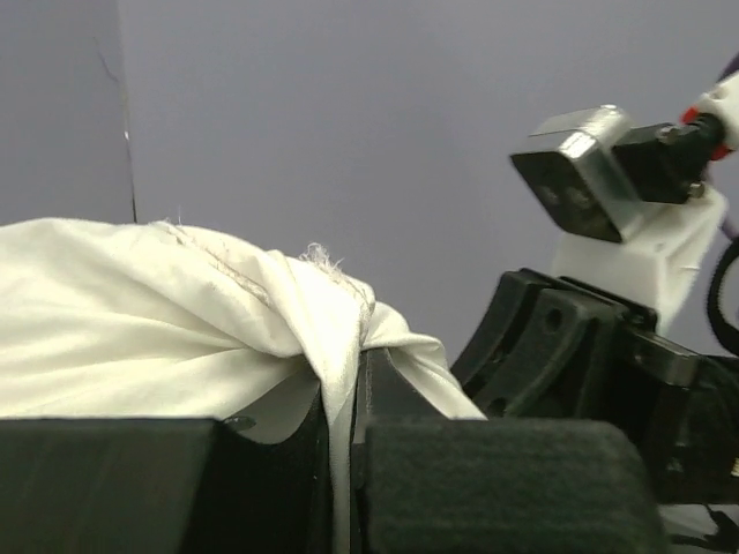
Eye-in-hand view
Prompt: What depth does the camera see the point at (178, 362) at?
Response: 134 mm

Prompt: which is deeper the point at (641, 330) or the point at (493, 76)
Response: the point at (493, 76)

Prompt: What depth does the camera see the point at (180, 307) at?
Response: 140 mm

Prompt: Compute the depth of the point at (530, 169) in camera coordinates.
Response: 167 mm

Prompt: I want the one farther from the camera, the point at (499, 112) or the point at (637, 259).
Response: the point at (499, 112)

Prompt: How far is the point at (493, 76) to the point at (641, 330)?
Response: 454 mm

